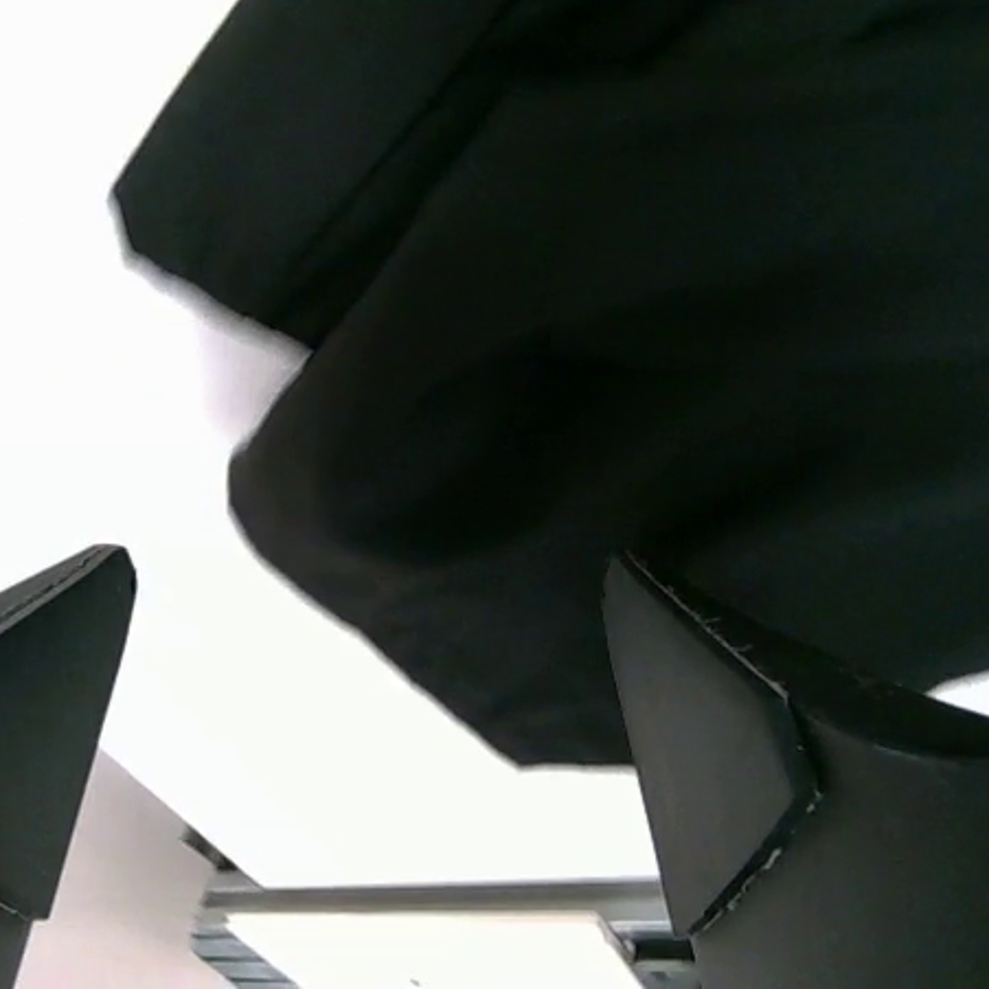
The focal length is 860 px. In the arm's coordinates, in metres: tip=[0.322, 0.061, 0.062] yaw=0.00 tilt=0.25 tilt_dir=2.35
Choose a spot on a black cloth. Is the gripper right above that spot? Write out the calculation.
Black cloth: pixel (689, 253)
Where the gripper would land: (394, 456)
Gap right in the picture ~ 0.048 m
Gap up in the picture ~ 0.047 m
Picture right, in the arm's axes = (cos(yaw), sin(yaw)) = (cos(0.00), sin(0.00)) = (1.000, 0.000)
Picture up, in the arm's axes = (-sin(yaw), cos(yaw)) = (0.000, 1.000)
Move = gap right * picture right + gap up * picture up = 0.048 * (1.000, 0.000) + 0.047 * (0.000, 1.000) = (0.048, 0.047) m
Goal = tip + move = (0.322, 0.061) + (0.048, 0.047) = (0.370, 0.108) m
Length of the move = sqrt(0.048**2 + 0.047**2) = 0.067 m
Lined up (within 0.02 m)? 0.067 >= 0.02, so no
